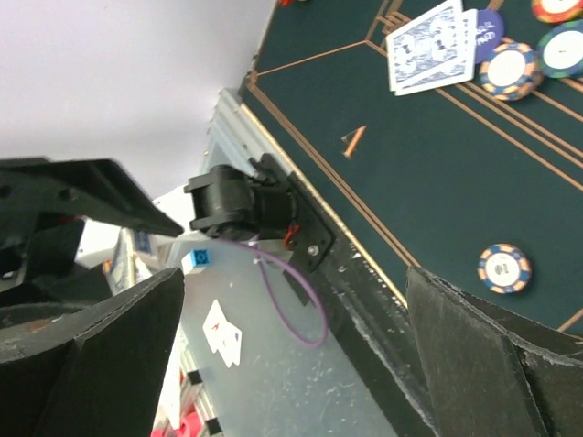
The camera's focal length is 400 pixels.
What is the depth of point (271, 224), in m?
0.537
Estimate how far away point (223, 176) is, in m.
0.484
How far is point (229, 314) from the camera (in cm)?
72.9
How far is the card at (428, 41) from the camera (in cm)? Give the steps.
Physical size ≈ 8.3 cm
Endpoints: (388, 64), (460, 25)
Size in the image = √((460 - 388)² + (64 - 25)²) = 82 px
Distance = focal length × physical size / size in the image = 400 × 8.3 / 82 = 40.5 cm
